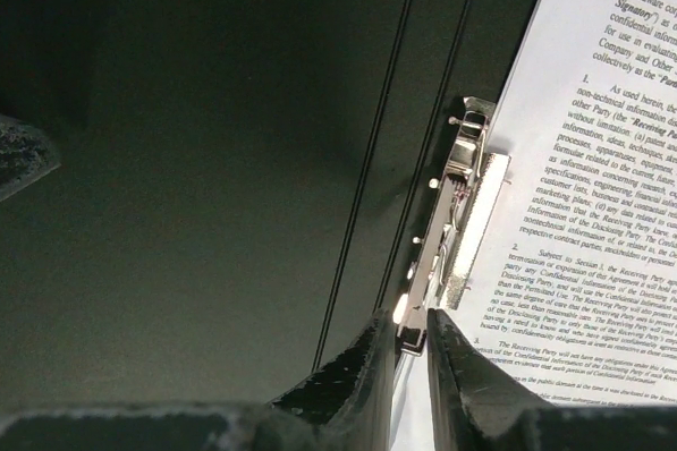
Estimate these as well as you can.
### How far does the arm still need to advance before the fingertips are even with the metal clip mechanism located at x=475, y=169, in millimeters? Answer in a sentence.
Along the gripper's pointing direction, the metal clip mechanism located at x=475, y=169 lies ahead of the fingertips by 67 millimeters.

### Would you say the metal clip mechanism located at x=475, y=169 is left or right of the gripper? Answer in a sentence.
In this image, the metal clip mechanism located at x=475, y=169 sits on the gripper's right.

